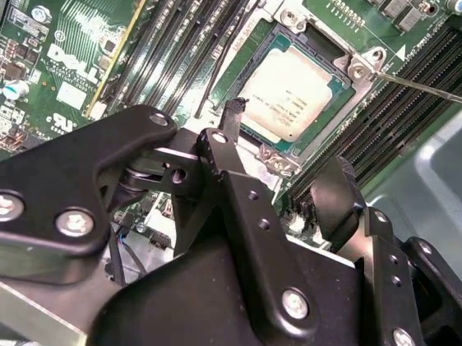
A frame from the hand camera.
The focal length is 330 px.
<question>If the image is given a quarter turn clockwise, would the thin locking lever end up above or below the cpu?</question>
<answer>below</answer>
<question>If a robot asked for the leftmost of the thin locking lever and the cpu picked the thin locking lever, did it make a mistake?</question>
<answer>yes</answer>
